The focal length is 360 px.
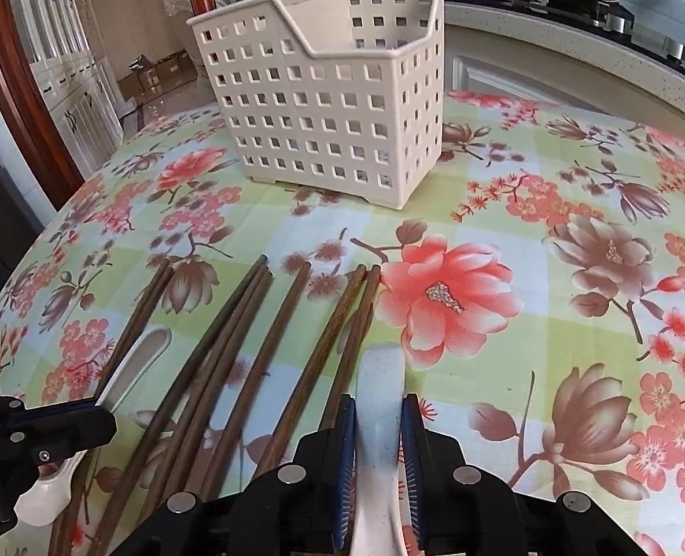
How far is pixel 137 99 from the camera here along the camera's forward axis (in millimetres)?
4054

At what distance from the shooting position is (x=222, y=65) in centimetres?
20.3

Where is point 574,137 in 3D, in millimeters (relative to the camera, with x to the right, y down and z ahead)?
(224, -149, 283)

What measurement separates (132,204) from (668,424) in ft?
1.493

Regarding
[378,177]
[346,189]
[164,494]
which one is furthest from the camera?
[346,189]

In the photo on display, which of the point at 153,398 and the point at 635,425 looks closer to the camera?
the point at 635,425

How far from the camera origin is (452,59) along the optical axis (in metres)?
0.571

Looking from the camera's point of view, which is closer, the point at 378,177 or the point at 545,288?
the point at 545,288

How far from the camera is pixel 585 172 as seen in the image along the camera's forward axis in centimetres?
24.2

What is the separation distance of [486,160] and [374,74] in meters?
0.140

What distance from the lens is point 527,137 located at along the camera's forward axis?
0.284 meters

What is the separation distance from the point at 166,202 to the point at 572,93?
0.539 m

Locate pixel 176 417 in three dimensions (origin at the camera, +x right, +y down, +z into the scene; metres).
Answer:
(-0.087, 0.069, 0.160)

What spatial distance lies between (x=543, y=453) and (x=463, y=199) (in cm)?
17.1

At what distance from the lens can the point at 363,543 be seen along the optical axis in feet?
0.283

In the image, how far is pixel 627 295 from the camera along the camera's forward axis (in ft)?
0.528

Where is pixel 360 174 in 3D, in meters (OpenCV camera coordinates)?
(0.011, -0.067, 0.226)

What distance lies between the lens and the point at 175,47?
4355mm

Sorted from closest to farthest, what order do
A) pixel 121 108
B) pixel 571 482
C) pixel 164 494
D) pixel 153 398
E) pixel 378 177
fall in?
pixel 571 482 → pixel 164 494 → pixel 153 398 → pixel 378 177 → pixel 121 108

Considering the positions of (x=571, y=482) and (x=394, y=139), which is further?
(x=394, y=139)

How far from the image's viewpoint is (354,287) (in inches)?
7.56

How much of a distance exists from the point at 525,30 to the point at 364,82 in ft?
1.363

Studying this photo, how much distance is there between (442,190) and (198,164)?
248 mm
